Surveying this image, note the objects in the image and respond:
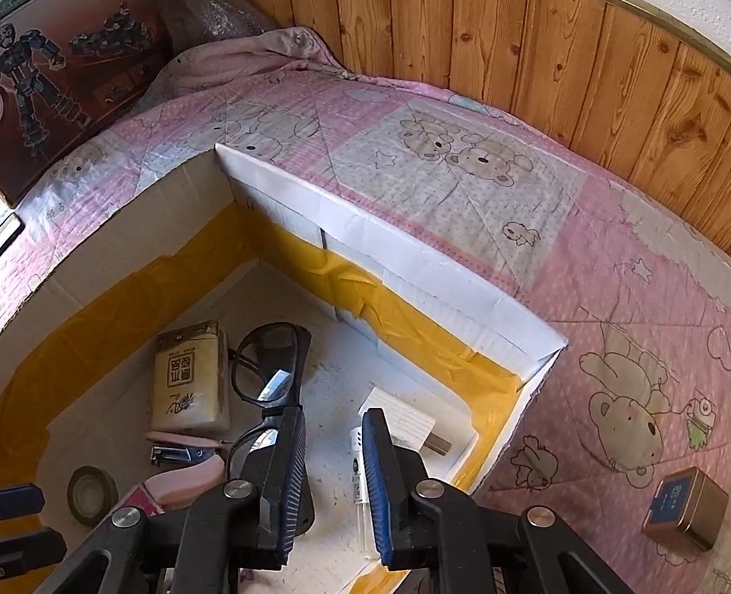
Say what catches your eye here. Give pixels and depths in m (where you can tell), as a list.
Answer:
- gold tin (684,507)
- lighter (361,493)
- box (392,259): 0.165 m

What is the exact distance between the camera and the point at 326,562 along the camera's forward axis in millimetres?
178

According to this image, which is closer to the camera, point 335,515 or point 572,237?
point 335,515

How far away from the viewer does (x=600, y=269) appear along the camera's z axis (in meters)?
0.296

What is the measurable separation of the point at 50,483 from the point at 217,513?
27.6cm

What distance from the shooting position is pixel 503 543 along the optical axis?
62mm

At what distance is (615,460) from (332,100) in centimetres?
52.3

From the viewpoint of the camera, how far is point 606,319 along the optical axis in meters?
0.267

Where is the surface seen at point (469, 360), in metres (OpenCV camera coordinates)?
(0.053, 0.031, 0.180)

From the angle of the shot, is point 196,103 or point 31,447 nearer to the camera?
point 31,447

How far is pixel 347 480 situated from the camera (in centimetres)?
20.8

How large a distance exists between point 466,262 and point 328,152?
0.675 feet

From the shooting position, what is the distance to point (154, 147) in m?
0.438

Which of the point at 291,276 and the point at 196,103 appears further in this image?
the point at 196,103

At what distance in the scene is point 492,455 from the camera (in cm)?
11.1

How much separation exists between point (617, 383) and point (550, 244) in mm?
140

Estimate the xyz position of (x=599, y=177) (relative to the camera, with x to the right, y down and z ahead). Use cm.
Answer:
(29.0, -15.0, 37.0)

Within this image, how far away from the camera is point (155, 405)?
0.211 metres
